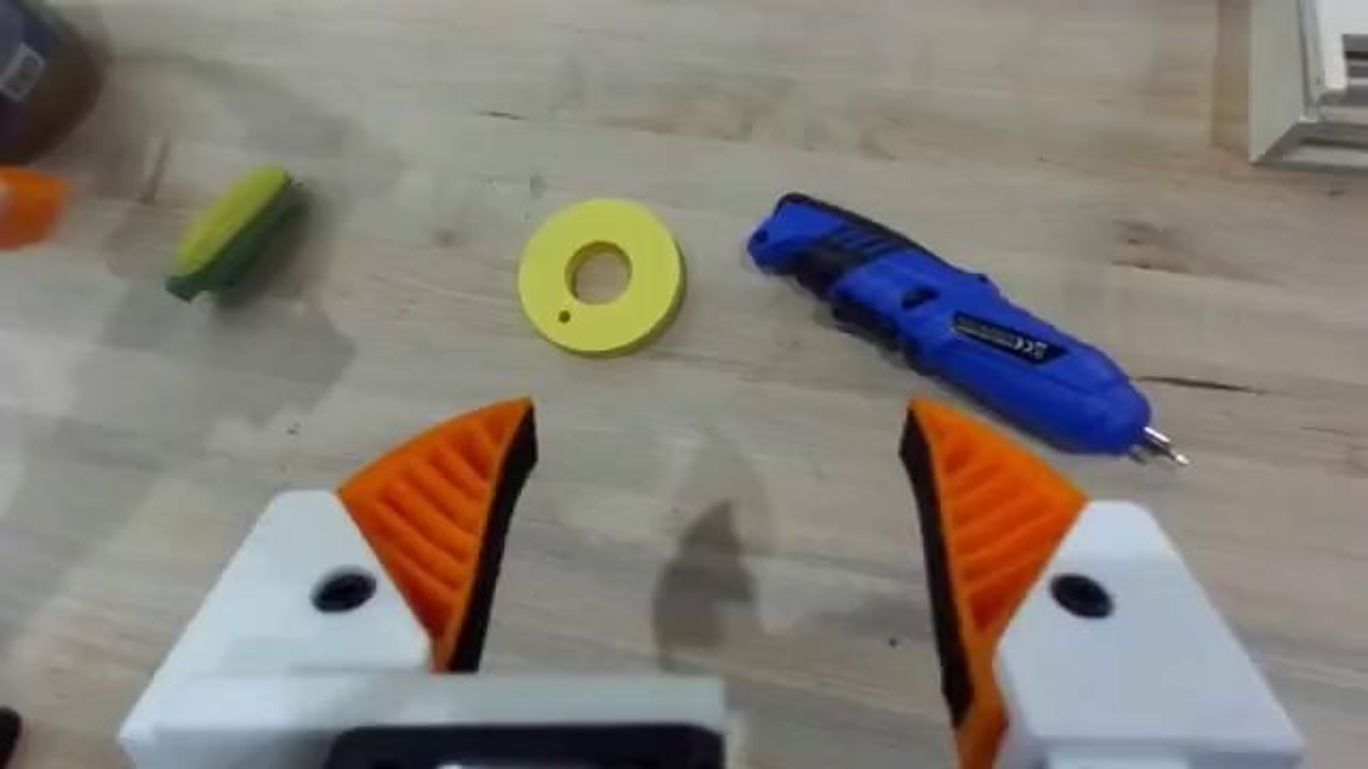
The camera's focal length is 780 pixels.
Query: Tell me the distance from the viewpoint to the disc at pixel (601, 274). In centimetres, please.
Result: roughly 44.1 cm
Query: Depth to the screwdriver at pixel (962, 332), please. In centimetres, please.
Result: roughly 36.9 cm
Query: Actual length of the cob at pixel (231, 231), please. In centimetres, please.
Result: roughly 9.3 cm
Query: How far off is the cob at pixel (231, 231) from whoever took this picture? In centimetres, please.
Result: roughly 44.3 cm
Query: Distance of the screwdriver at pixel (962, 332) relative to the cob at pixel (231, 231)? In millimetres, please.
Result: roughly 401 mm
